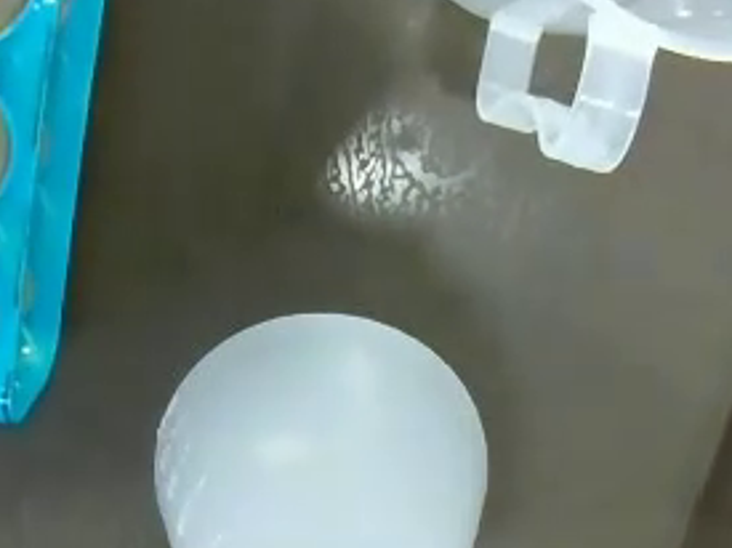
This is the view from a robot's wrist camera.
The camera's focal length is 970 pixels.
The camera sees the spot at (560, 466) at a depth of 11.7 in.
The estimated depth of the spot at (272, 277) from the camera is 10.7 in.
From the lens, the white conical flask at (318, 472) is about 7.3 in away.
In this image, the depth of the black tray at (232, 168) is roughly 10.4 in.
distance from the white conical flask at (318, 472) to the black tray at (232, 168) is roughly 4.2 in
A straight line from the spot at (560, 466) to the spot at (355, 538) would be 5.6 in long.
Going straight from the spot at (712, 78) to the spot at (547, 301) covers 3.3 in.
